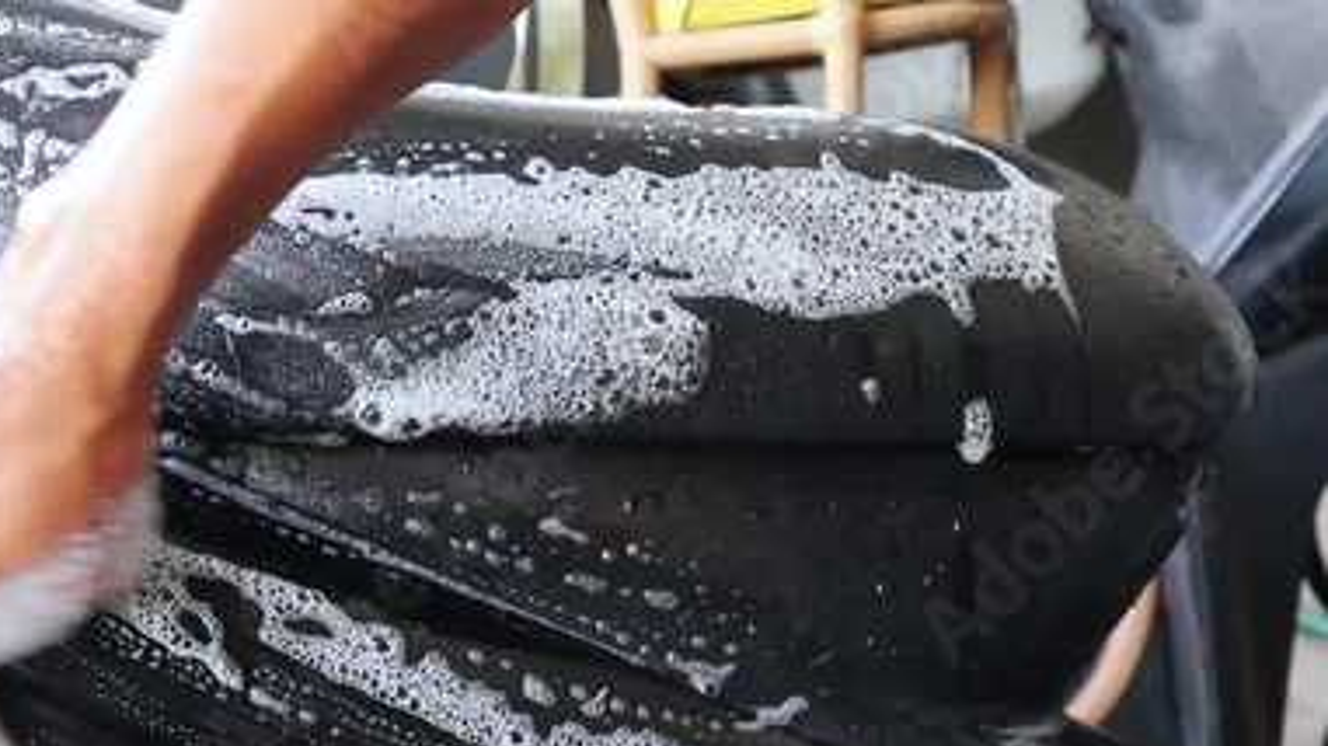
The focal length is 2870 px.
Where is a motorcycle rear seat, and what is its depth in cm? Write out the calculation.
Position in the image: (709, 291)
Endpoints: (228, 280), (1232, 311)
Span in the image = sqrt((1232 - 228)^2 + (311 - 280)^2) = 1004 px
True span: about 34.4 cm
Distance from the camera = focal length * true span / span in the image = 2870 * 34.4 / 1004 = 98.3 cm
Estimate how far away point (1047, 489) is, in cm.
102.2
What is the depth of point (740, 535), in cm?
98.4
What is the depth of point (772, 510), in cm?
98.8
